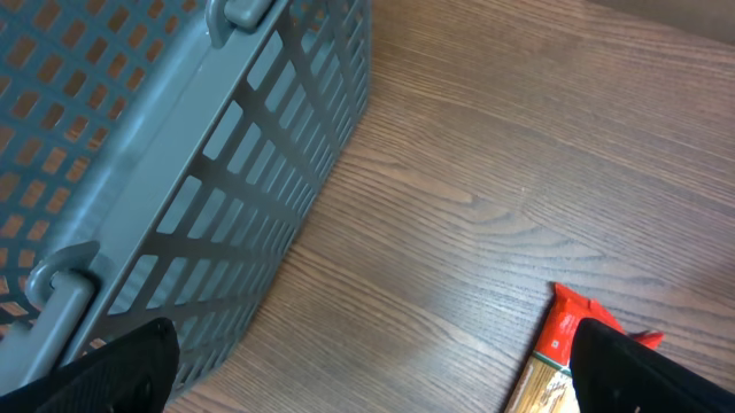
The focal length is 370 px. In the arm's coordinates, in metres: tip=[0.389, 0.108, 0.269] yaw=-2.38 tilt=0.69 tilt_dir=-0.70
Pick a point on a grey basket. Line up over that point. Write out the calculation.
Grey basket: pixel (182, 113)
Going straight down, the gripper lands at: (394, 306)
Offset right in the image ≈ -0.072 m
Offset up in the image ≈ 0.077 m
Image right, in the arm's axes = (cos(yaw), sin(yaw)) = (cos(-2.38), sin(-2.38)) = (-0.724, -0.690)
Image up, in the arm's axes = (-sin(yaw), cos(yaw)) = (0.690, -0.724)
Move = offset right × image right + offset up × image up = -0.072 × (-0.724, -0.690) + 0.077 × (0.690, -0.724) = (0.105, -0.006) m
Goal = tip + move = (0.389, 0.108) + (0.105, -0.006) = (0.494, 0.102) m
Length of the move = √(0.105² + (-0.006)²) = 0.105 m
Lined up before moving (within 0.02 m)? 0.105 ≥ 0.02, so no
